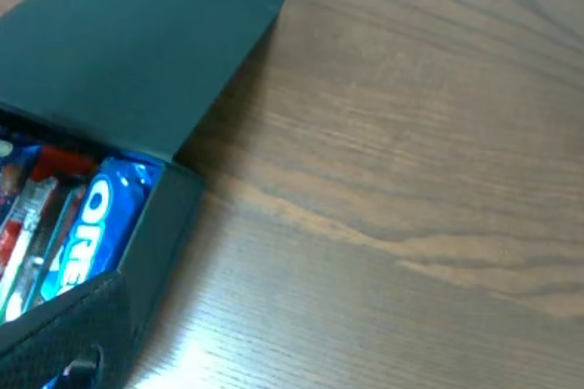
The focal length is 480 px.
The left-right offset of the blue Oreo pack at (123,179) with respect to the end effector is 16 centimeters left.
Projected onto the approach axis, the distance from the fingertips to the blue Oreo pack at (123,179) comes to 21 centimeters.
